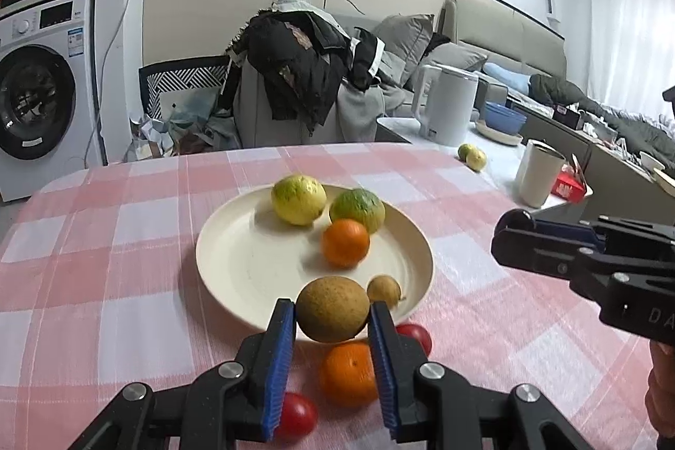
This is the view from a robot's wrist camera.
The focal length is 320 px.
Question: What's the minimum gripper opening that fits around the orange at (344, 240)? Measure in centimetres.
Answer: 4.1 centimetres

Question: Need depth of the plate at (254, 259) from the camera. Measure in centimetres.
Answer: 27.2 centimetres

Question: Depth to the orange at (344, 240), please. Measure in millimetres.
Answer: 258 millimetres

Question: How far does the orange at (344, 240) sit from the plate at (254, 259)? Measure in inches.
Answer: 3.2 inches

